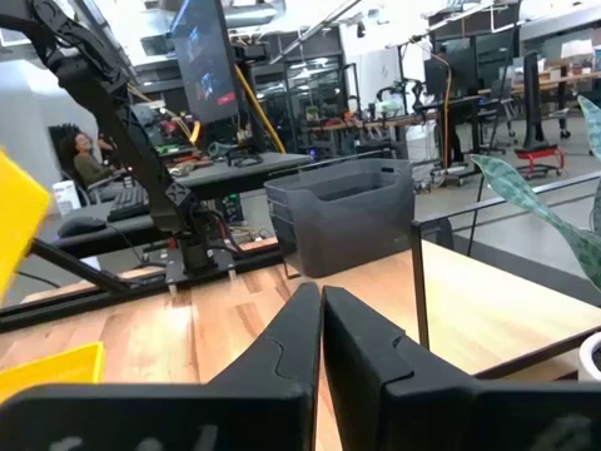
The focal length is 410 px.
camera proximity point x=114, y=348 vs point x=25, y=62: Point x=114, y=348.
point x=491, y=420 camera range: 0.04 metres.
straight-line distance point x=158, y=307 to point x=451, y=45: 3.77 metres.
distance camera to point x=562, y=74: 3.74 metres.
